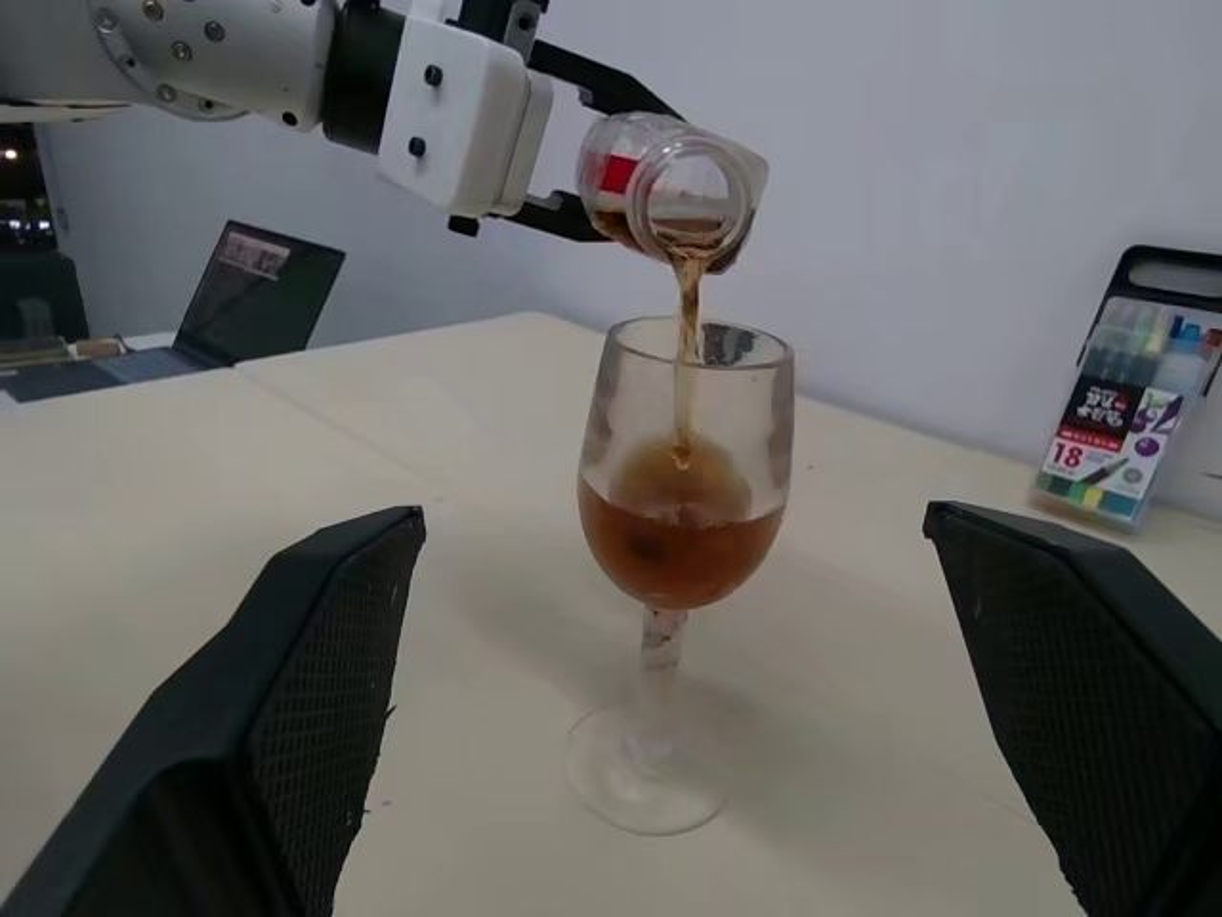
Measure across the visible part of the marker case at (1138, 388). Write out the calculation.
Actual size ≈ 19.1 cm
Opposite edges: (1092, 512), (1190, 251)
Size in the image = √((1190 − 1092)² + (512 − 251)²) = 279 px
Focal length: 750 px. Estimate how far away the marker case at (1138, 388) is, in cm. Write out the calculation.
Depth = focal length × actual size ÷ size in the image = 750 × 19.1 ÷ 279 = 51.3 cm
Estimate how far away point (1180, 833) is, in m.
0.06
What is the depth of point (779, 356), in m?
0.23
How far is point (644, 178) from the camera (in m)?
0.22
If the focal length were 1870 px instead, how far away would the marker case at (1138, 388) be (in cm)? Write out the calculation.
Depth = focal length × actual size ÷ size in the image = 1870 × 19.1 ÷ 279 = 128.0 cm
